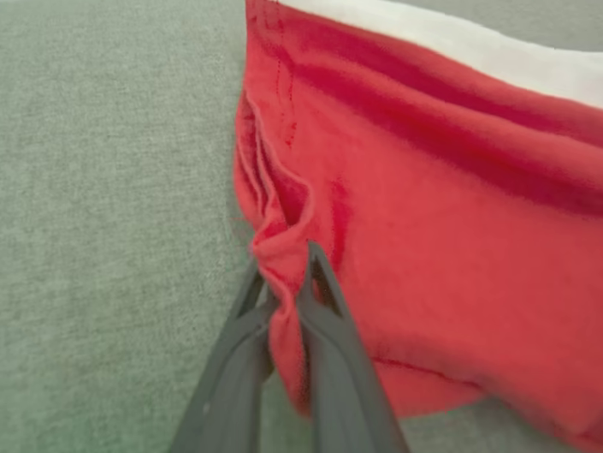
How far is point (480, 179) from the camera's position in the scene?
0.154 m

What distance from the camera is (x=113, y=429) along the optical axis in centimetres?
9.4

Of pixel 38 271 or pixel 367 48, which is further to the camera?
pixel 367 48

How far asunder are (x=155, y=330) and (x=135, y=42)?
14.6 centimetres

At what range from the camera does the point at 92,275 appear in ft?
0.379

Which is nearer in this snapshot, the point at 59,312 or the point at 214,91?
the point at 59,312

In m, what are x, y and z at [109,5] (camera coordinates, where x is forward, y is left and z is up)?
(0.214, 0.100, 0.116)

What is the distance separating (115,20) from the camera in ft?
0.672

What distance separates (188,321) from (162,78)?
0.113 meters

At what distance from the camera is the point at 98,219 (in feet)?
0.416

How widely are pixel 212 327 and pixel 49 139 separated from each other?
0.313 ft

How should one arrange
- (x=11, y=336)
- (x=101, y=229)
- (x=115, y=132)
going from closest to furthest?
1. (x=11, y=336)
2. (x=101, y=229)
3. (x=115, y=132)

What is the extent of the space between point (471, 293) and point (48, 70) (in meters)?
0.185

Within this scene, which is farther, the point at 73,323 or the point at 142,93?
the point at 142,93

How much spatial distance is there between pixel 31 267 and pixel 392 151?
0.126 meters

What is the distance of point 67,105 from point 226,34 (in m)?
0.085

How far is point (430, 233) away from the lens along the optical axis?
0.134 meters

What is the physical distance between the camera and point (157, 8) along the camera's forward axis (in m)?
0.216

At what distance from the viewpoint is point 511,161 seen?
153mm

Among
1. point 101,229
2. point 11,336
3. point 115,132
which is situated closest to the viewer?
point 11,336

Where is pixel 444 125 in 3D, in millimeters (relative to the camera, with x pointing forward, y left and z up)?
(157, -53, 37)

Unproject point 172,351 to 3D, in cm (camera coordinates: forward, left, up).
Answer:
(10.7, 3.4, -3.3)

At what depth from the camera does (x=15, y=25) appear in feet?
0.634
